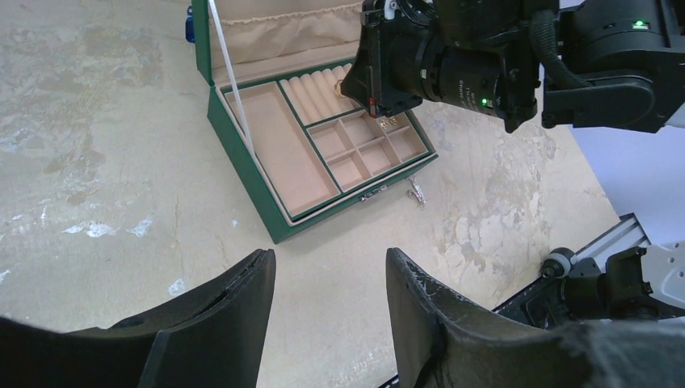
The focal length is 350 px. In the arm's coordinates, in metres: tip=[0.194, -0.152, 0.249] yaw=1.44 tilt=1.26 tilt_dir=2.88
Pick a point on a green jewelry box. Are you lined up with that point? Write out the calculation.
Green jewelry box: at (317, 155)
Where the gripper would land if it went straight down: (247, 307)
Error right in the picture ≈ 0.048 m
Error up in the picture ≈ 0.155 m
Picture right, in the arm's axes = (cos(yaw), sin(yaw)) = (cos(1.44), sin(1.44)) = (0.130, 0.991)
Picture up, in the arm's axes = (-sin(yaw), cos(yaw)) = (-0.991, 0.130)
Move = error right × picture right + error up × picture up = 0.048 × (0.130, 0.991) + 0.155 × (-0.991, 0.130) = (-0.147, 0.068) m
New position = tip + move = (0.194, -0.152) + (-0.147, 0.068) = (0.047, -0.084) m
Length of the move = √((-0.147)² + 0.068²) = 0.162 m
Lined up (within 0.02 m)? 0.162 ≥ 0.02, so no
